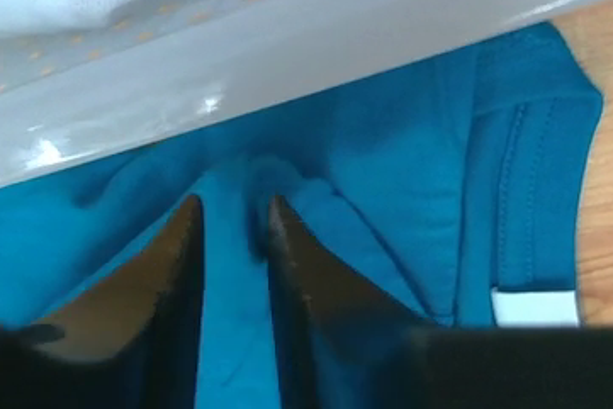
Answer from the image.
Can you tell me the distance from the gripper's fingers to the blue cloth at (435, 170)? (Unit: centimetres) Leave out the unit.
7

